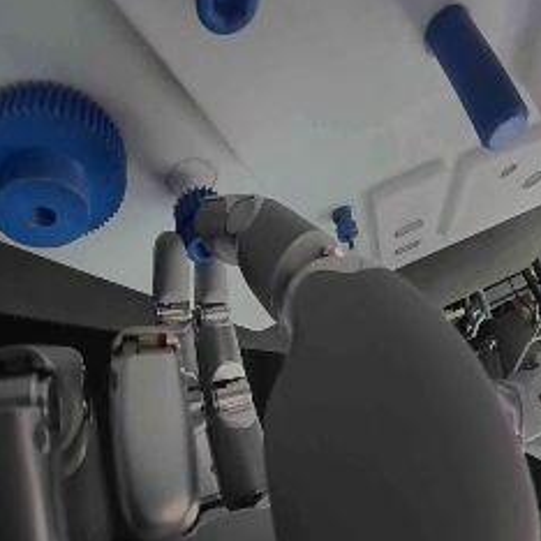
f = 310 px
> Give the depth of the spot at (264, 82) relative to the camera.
~9.3 cm.
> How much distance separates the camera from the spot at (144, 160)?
~11.7 cm.
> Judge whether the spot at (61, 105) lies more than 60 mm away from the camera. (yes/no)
Yes.
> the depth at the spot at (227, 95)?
~9.3 cm.
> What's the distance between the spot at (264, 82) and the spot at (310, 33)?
~1.9 cm.
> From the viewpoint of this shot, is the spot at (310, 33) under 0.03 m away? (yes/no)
No.
